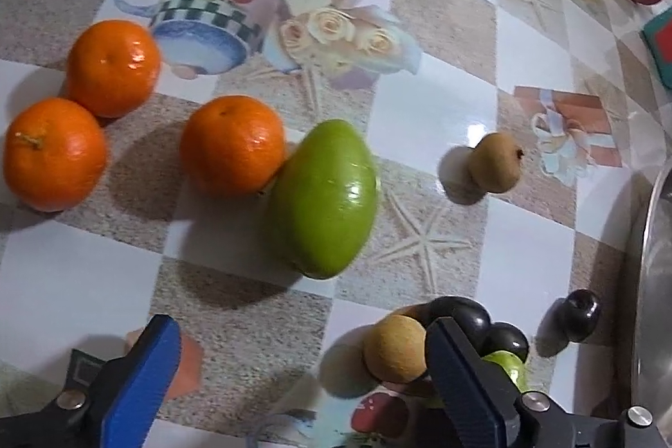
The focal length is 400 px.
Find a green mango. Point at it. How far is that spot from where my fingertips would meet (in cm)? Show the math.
Where the fingertips would meet: pixel (298, 316), depth: about 13.1 cm
Green mango: pixel (323, 203), depth: about 11.8 cm
Forward = object depth - fingertip depth = 11.8 - 13.1 = -1.3 cm
Right of the fingertips: about 0.7 cm
Down from the fingertips: about -3.8 cm
Distance = sqrt(forward^2 + right^2 + down^2) = sqrt((-1.3)^2 + 0.7^2 + (-3.8)^2) = 4.1 cm
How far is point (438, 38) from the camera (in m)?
0.178
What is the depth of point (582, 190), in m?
0.185
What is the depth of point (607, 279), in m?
0.182
